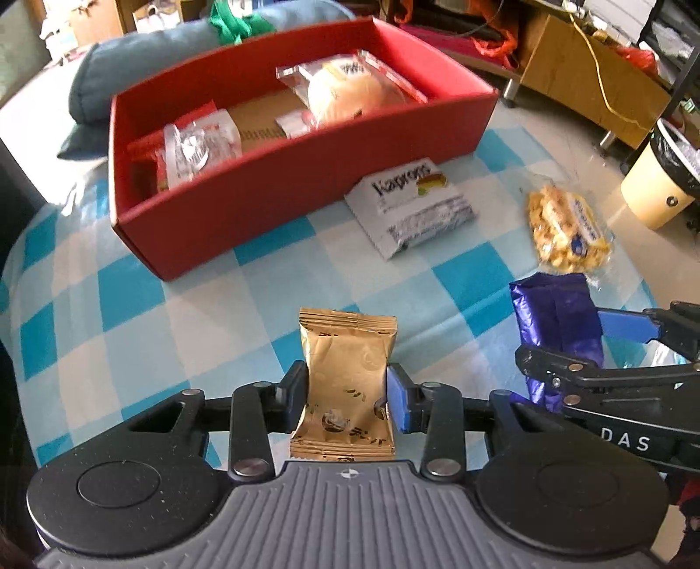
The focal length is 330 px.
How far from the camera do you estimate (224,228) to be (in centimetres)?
19.0

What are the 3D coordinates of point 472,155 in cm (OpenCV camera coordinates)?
(11.2, -13.0, 26.7)

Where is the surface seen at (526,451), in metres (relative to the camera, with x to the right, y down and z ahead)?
(0.039, 0.035, 0.060)

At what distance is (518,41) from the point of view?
65.3 centimetres

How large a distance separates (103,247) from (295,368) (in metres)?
0.203

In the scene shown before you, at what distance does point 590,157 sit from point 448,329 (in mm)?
1007

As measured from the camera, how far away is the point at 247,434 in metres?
0.073

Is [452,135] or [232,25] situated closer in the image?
[452,135]

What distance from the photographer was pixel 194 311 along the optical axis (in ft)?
0.631

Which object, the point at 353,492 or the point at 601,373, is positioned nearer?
the point at 353,492

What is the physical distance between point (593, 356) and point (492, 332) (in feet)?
0.231

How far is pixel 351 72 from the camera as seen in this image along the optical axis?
8.32 inches

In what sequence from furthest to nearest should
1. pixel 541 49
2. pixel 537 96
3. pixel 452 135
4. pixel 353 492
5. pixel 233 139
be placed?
1. pixel 537 96
2. pixel 541 49
3. pixel 452 135
4. pixel 233 139
5. pixel 353 492

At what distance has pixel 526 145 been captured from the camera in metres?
0.291

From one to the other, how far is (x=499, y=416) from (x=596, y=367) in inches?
2.76

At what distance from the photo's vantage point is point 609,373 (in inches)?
3.89

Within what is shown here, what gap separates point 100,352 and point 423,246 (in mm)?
238

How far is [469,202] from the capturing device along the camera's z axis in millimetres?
242

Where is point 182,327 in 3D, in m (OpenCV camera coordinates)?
(-0.107, 0.019, 0.187)

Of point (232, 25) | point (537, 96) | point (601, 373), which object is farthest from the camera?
point (537, 96)

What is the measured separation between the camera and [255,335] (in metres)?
0.189

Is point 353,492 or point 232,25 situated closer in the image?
point 353,492

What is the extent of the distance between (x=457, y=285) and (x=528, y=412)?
0.136 metres
